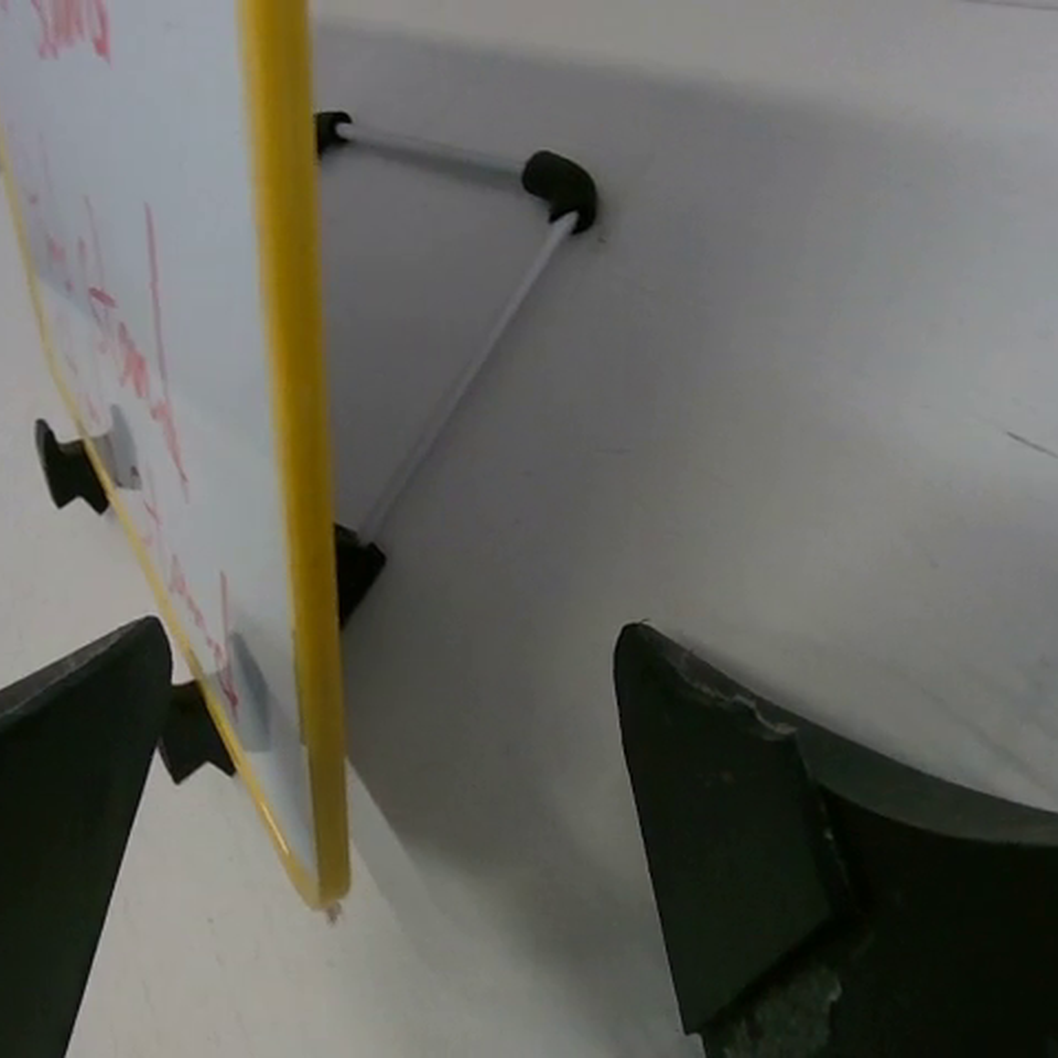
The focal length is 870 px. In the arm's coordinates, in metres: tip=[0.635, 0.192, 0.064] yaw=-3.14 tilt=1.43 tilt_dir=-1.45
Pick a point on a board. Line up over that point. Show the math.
Board: at (150, 120)
Where the gripper would land: (391, 637)
Error right in the picture ≈ 0.019 m, after correcting for the viewing angle (in raw pixels, the point is left of the landing spot)
Error up in the picture ≈ 0.046 m
Picture right, in the arm's axes = (cos(yaw), sin(yaw)) = (cos(-3.14), sin(-3.14)) = (-1.000, -0.002)
Picture up, in the arm's axes = (-sin(yaw), cos(yaw)) = (0.002, -1.000)
Move = error right * picture right + error up * picture up = 0.019 * (-1.000, -0.002) + 0.046 * (0.002, -1.000) = (-0.019, -0.046) m
New position = tip + move = (0.635, 0.192) + (-0.019, -0.046) = (0.616, 0.146) m
Length of the move = sqrt((-0.019)^2 + (-0.046)^2) = 0.050 m
Lined up to begin with (within 0.02 m)? 0.050 >= 0.02, so no
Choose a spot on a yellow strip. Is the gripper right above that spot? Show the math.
Yellow strip: at (322, 891)
Where the gripper would land: (391, 637)
Error right in the picture ≈ -0.020 m
Error up in the picture ≈ -0.039 m
Picture right, in the arm's axes = (cos(yaw), sin(yaw)) = (cos(-3.14), sin(-3.14)) = (-1.000, -0.002)
Picture up, in the arm's axes = (-sin(yaw), cos(yaw)) = (0.002, -1.000)
Move = error right * picture right + error up * picture up = -0.020 * (-1.000, -0.002) + (-0.039) * (0.002, -1.000) = (0.020, 0.039) m
New position = tip + move = (0.635, 0.192) + (0.020, 0.039) = (0.655, 0.231) m
Length of the move = sqrt(0.020^2 + 0.039^2) = 0.044 m
Lined up (within 0.02 m)? 0.044 >= 0.02, so no
